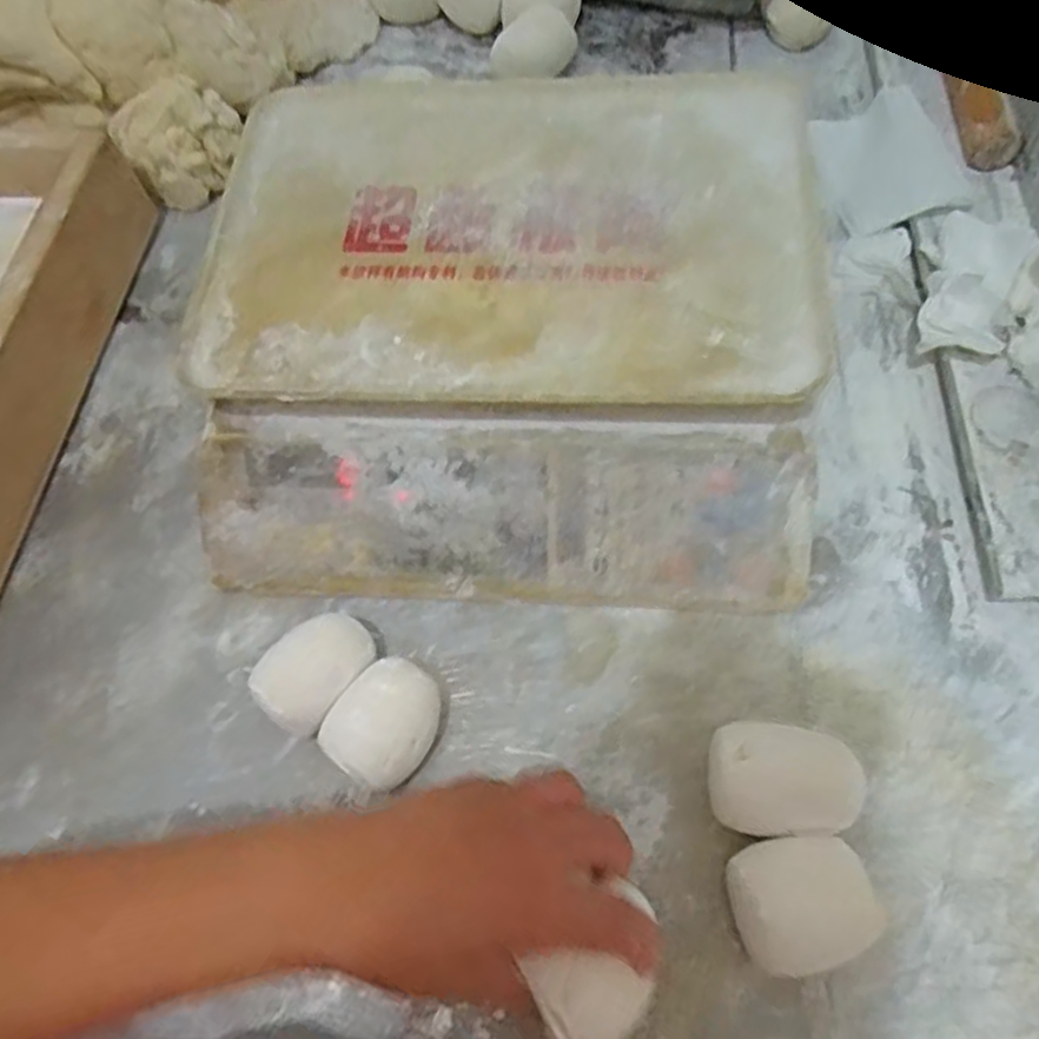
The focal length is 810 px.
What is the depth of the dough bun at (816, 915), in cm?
36.7
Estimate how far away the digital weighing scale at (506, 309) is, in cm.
47.7
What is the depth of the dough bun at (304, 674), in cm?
42.7
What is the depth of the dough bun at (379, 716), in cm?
41.0
